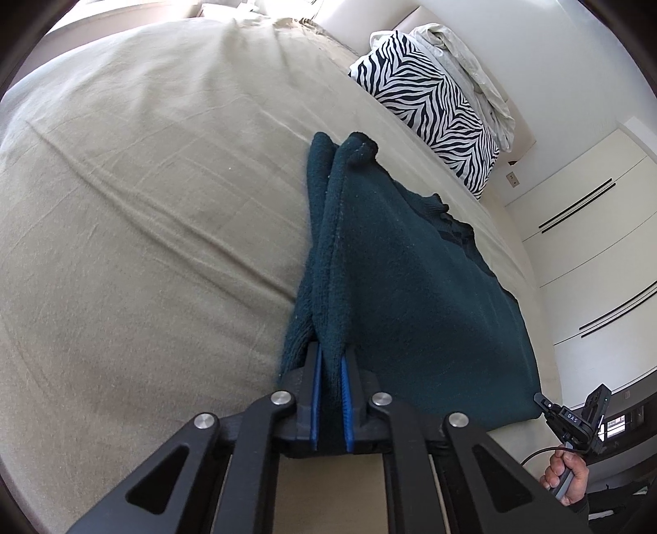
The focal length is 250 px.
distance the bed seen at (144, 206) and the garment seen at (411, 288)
17.5 centimetres

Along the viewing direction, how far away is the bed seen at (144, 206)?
9.5 centimetres

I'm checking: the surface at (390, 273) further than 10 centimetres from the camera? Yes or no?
yes

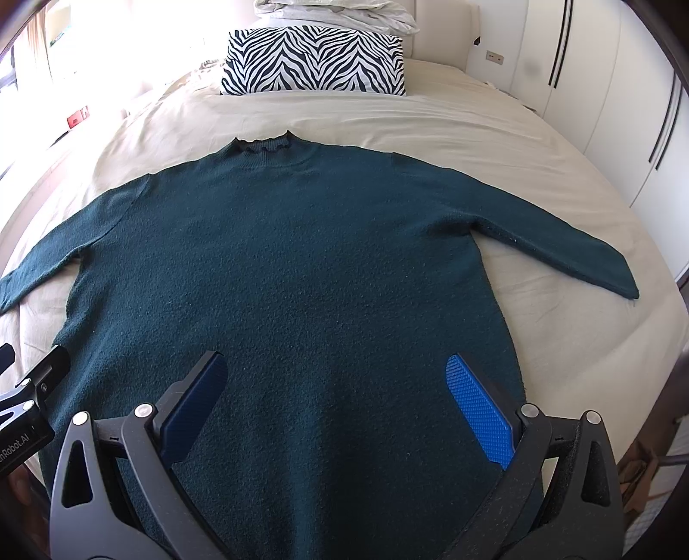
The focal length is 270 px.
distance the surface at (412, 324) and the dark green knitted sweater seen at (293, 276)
11.3 centimetres

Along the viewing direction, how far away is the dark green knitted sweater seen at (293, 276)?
23.9 centimetres

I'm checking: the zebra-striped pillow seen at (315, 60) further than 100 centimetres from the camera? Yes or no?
no

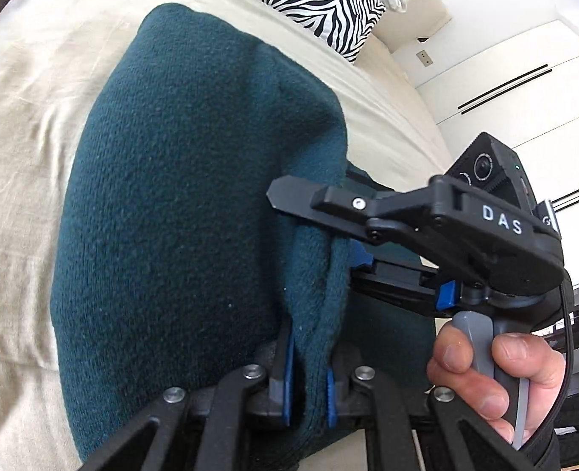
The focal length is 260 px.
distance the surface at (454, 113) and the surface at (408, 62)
58.1 centimetres

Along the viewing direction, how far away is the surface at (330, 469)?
12.7 centimetres

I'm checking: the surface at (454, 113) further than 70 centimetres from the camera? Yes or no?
yes

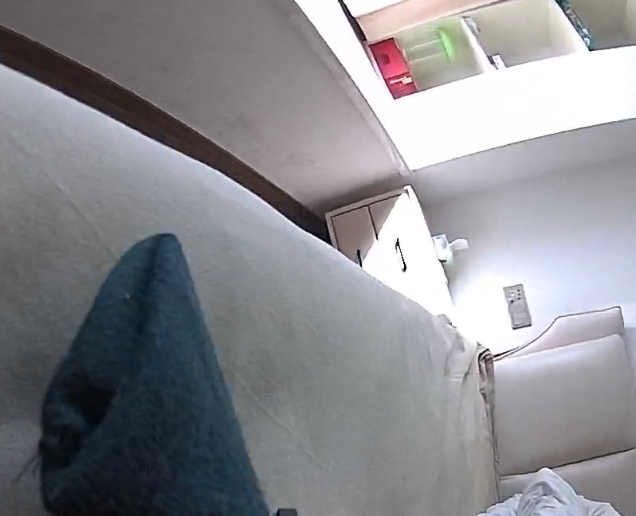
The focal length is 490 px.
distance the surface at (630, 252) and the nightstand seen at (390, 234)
116.8 centimetres

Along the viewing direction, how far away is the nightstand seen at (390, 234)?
172.7 centimetres

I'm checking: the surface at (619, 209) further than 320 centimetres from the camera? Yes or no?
no

